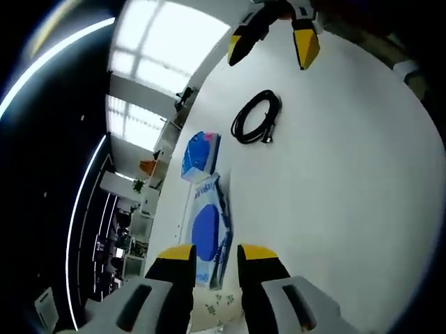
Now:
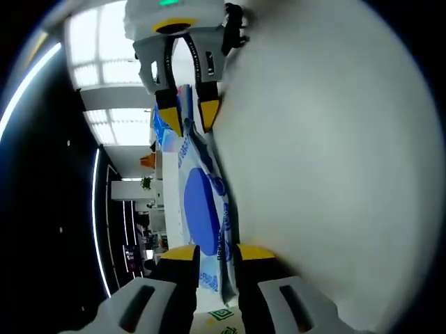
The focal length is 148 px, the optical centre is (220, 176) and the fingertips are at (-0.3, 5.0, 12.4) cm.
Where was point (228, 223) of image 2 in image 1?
[226, 242]
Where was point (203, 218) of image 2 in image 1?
[207, 240]
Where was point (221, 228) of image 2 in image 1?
[219, 245]
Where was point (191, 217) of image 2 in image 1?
[196, 240]
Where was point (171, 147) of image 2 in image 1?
[190, 177]
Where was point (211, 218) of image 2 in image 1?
[214, 240]
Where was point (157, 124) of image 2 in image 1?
[188, 160]
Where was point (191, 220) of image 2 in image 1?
[196, 241]
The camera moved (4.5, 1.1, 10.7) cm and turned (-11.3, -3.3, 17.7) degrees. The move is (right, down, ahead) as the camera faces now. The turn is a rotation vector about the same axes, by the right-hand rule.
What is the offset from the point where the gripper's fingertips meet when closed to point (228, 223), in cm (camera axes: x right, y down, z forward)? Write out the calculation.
In image 1: (226, 242)
Lens distortion: too large to triangulate
Estimated depth: about 13.2 cm
Right of the camera: about 0.7 cm
Down from the camera: about 4.4 cm
Offset = (right, down, depth) - fingertips = (0.7, 4.4, 13.2) - (-0.3, 5.0, 12.4) = (1.0, -0.6, 0.8) cm
Would closing now pinch that exact spot? maybe
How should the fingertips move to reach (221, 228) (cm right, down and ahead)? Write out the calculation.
In image 1: (219, 245)
Lens distortion: too large to triangulate
Estimated depth: about 14.0 cm
Right of the camera: about 0.1 cm
Down from the camera: about 5.1 cm
Offset = (right, down, depth) - fingertips = (0.1, 5.1, 14.0) - (-0.3, 5.0, 12.4) = (0.4, 0.1, 1.6) cm
Would closing now pinch that exact spot? no
